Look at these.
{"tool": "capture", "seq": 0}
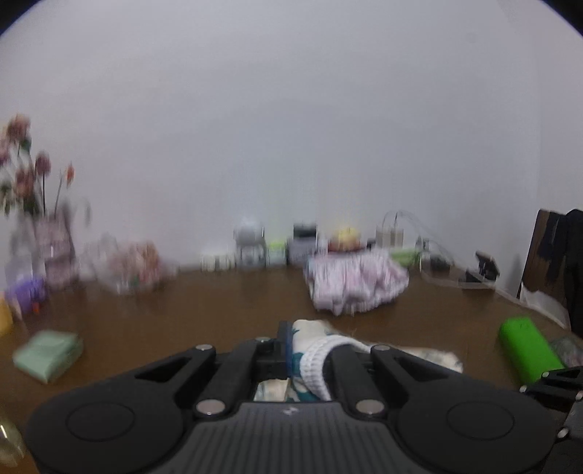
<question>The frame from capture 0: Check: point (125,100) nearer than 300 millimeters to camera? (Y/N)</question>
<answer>N</answer>
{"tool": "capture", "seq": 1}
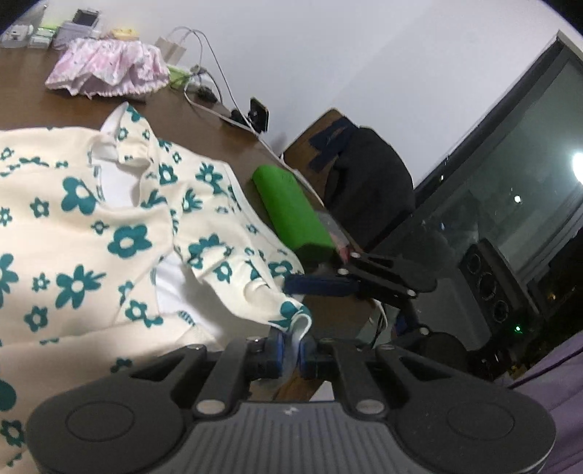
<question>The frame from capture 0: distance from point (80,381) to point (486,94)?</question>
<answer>1464 millimeters</answer>
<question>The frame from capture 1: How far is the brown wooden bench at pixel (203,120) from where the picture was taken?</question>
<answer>419 millimeters</answer>
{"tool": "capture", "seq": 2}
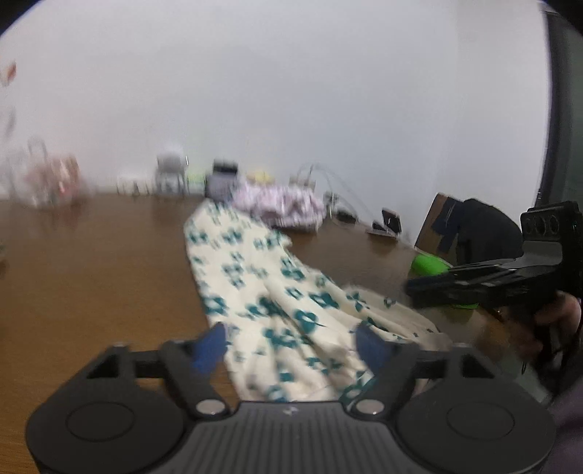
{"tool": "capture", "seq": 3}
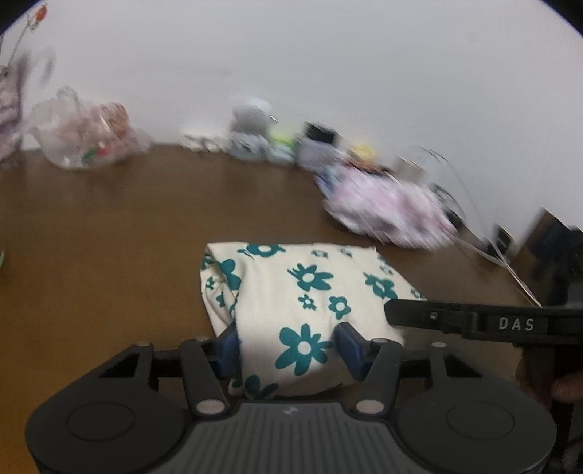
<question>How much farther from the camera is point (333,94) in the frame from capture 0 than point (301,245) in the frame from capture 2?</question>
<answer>208 millimeters</answer>
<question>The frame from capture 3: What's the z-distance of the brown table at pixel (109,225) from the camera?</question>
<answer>256 millimeters</answer>
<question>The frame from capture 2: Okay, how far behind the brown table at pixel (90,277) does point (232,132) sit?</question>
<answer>492 millimeters</answer>
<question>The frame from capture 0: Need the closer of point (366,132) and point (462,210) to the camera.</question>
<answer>Point (366,132)</answer>
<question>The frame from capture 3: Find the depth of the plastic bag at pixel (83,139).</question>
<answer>330 millimeters</answer>
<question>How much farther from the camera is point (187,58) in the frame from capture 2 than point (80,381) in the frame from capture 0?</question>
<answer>279 millimeters</answer>
